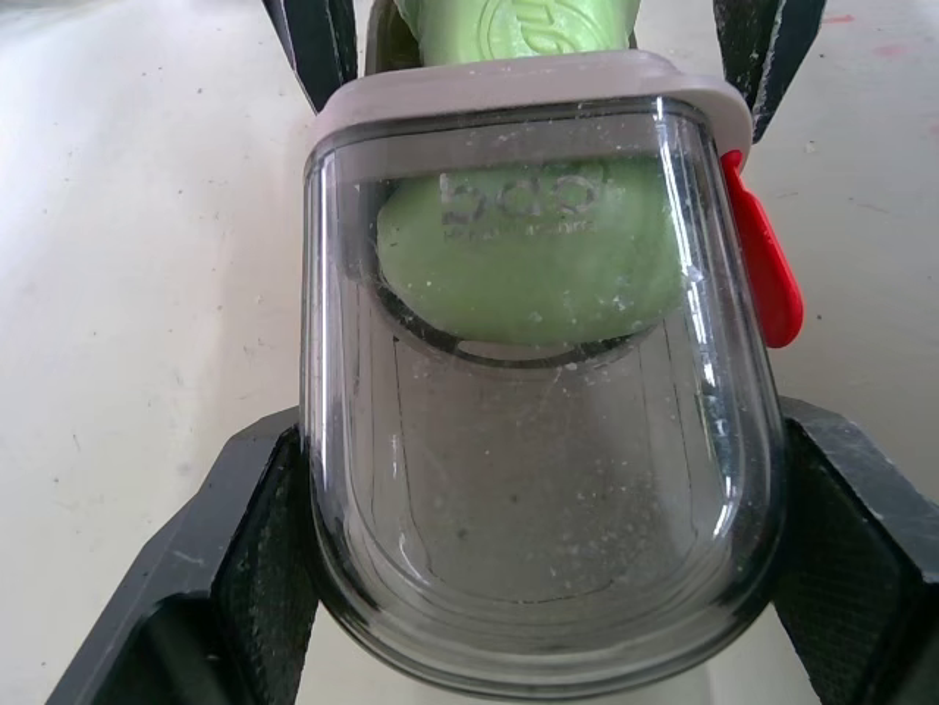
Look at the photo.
- Please, the length of the soap?
A: 0.039 metres
B: 0.023 metres
- A
- From the camera, how far is the soap?
A: 0.139 metres
B: 0.076 metres
- B
- What gripper opening do I need for the soap?
A: 0.035 metres
B: 0.025 metres
- B
- Quick check: how far is the red clasp from the soap?
A: 0.042 metres
B: 0.122 metres
C: 0.072 metres
D: 0.208 metres
- A
